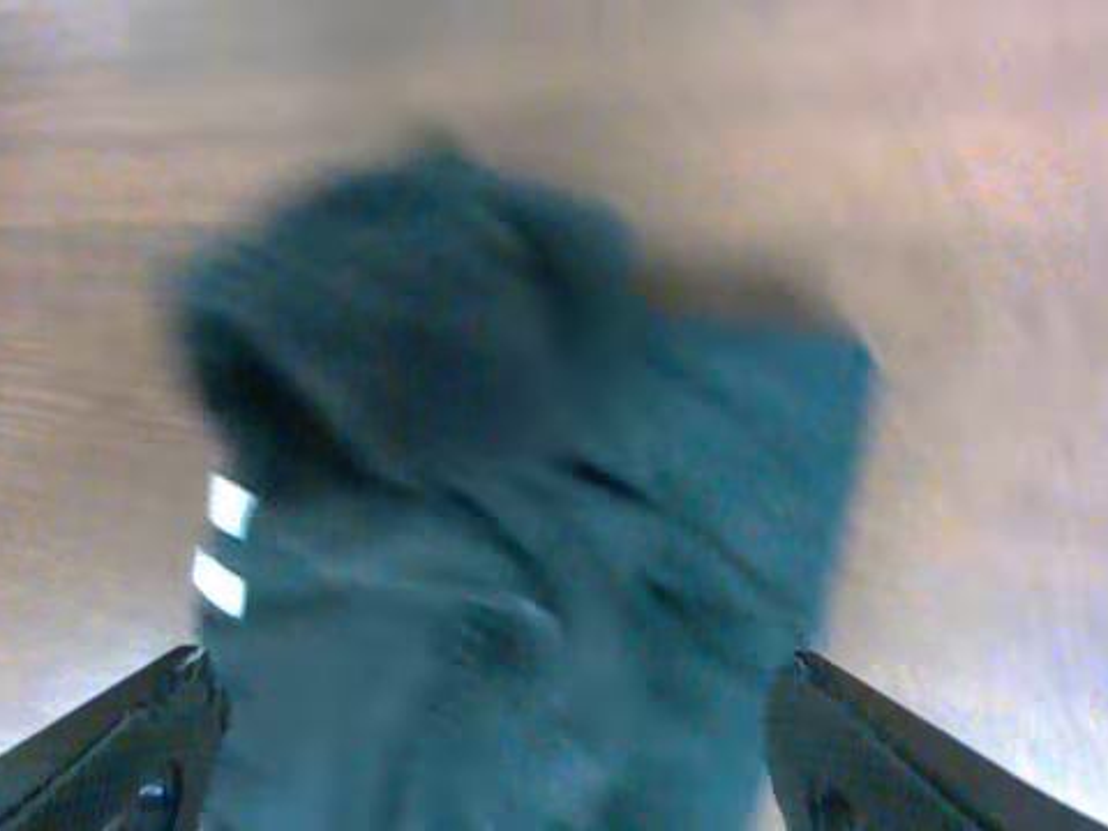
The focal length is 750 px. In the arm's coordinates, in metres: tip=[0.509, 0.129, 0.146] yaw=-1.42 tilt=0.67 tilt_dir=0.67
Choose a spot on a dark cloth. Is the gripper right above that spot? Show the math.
Dark cloth: at (541, 462)
Going straight down, the gripper lands at: (648, 602)
Error right in the image ≈ -0.027 m
Error up in the image ≈ 0.037 m
Image right, in the arm's axes = (cos(yaw), sin(yaw)) = (cos(-1.42), sin(-1.42)) = (0.150, -0.989)
Image up, in the arm's axes = (-sin(yaw), cos(yaw)) = (0.989, 0.150)
Move = error right · image right + error up · image up = -0.027 · (0.150, -0.989) + 0.037 · (0.989, 0.150) = (0.033, 0.032) m
Goal = tip + move = (0.509, 0.129) + (0.033, 0.032) = (0.542, 0.161) m
Distance to move = √(0.033² + 0.032²) = 0.046 m
Lined up (within 0.02 m)? 0.046 ≥ 0.02, so no
